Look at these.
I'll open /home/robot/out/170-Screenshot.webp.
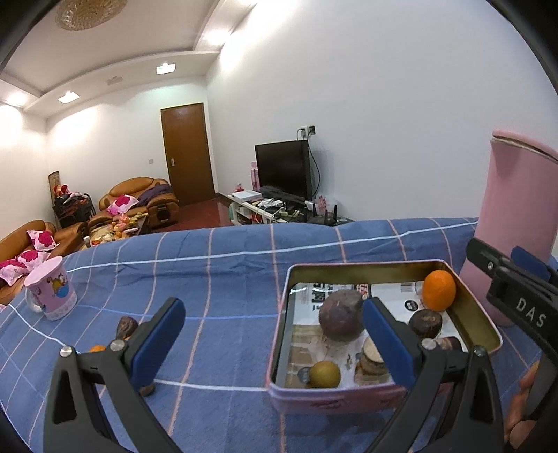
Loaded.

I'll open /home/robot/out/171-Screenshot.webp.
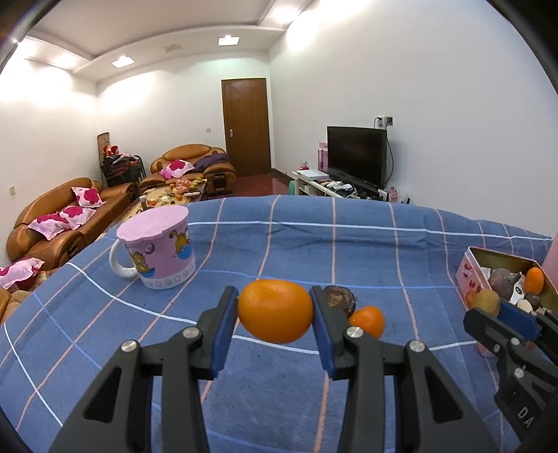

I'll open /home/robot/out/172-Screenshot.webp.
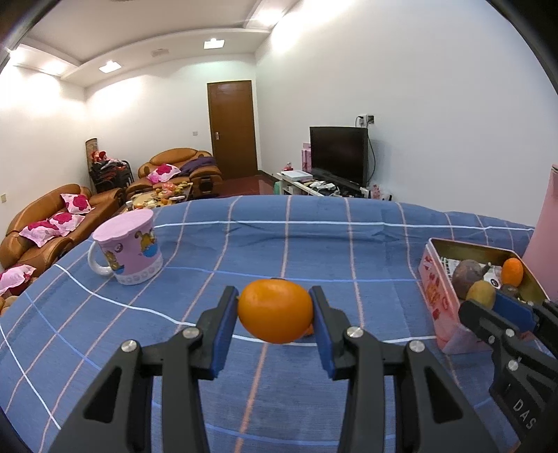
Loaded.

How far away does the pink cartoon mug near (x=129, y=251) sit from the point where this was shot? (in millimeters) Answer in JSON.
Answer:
{"answer_mm": 236}
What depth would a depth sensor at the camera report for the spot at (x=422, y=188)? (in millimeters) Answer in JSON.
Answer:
{"answer_mm": 1082}
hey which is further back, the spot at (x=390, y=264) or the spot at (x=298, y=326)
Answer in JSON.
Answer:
{"answer": "spot at (x=390, y=264)"}
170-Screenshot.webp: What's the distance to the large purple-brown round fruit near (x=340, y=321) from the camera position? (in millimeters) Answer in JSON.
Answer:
{"answer_mm": 169}
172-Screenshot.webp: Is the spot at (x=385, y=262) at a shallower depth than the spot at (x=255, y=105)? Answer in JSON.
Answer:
{"answer": true}
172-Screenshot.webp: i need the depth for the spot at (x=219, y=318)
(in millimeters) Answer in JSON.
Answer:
{"answer_mm": 89}
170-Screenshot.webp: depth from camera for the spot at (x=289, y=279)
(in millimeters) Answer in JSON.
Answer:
{"answer_mm": 224}
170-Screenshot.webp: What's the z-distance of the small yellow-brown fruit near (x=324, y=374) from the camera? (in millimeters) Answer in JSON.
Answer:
{"answer_mm": 134}
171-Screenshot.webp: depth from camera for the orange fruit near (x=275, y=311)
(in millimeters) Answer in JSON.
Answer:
{"answer_mm": 94}
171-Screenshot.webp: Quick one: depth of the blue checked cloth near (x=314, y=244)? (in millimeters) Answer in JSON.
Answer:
{"answer_mm": 288}
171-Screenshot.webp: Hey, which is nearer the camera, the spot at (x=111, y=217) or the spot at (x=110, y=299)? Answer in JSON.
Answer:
{"answer": "spot at (x=110, y=299)"}
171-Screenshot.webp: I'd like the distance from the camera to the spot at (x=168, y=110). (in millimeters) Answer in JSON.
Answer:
{"answer_mm": 3194}
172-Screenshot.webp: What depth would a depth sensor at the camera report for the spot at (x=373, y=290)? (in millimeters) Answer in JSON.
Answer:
{"answer_mm": 226}
